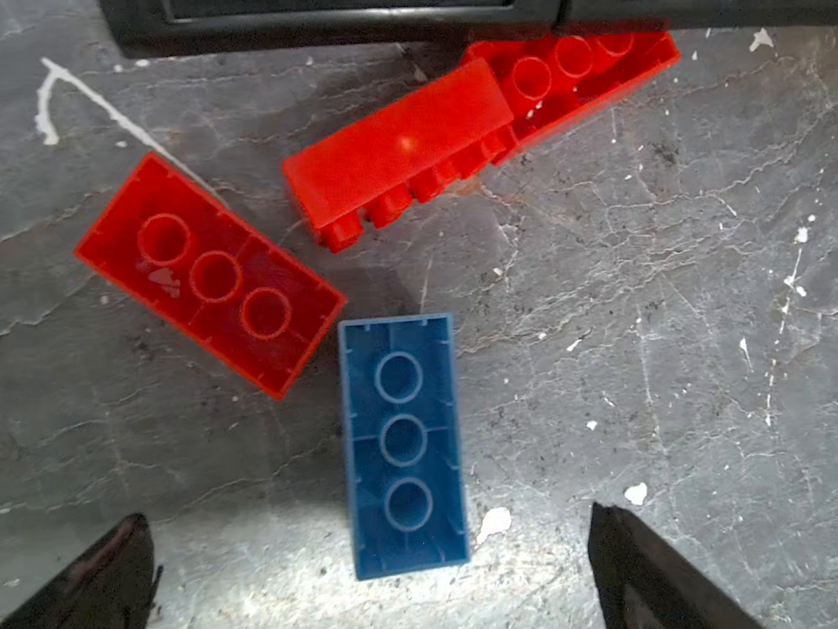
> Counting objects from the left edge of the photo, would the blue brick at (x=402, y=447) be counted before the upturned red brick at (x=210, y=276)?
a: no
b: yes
a
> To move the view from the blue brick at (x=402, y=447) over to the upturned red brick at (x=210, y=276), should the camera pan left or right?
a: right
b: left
b
